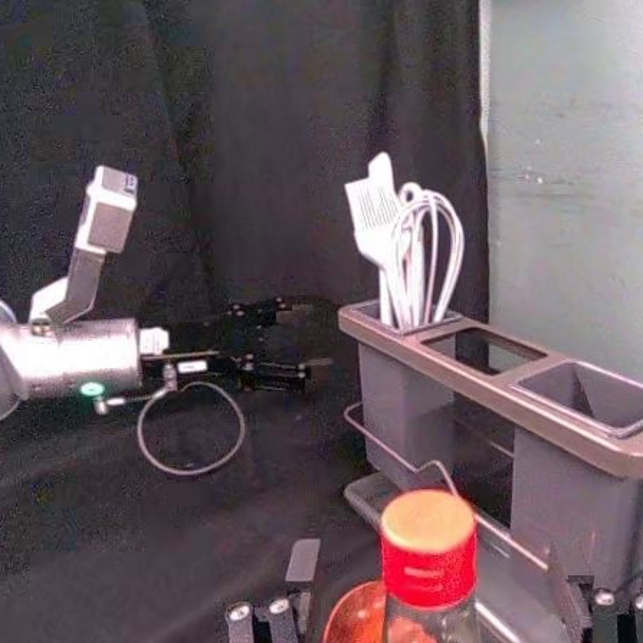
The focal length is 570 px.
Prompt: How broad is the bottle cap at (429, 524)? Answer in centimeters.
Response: Just about 2.8 cm.

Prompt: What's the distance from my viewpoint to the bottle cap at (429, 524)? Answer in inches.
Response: About 6.7 in.

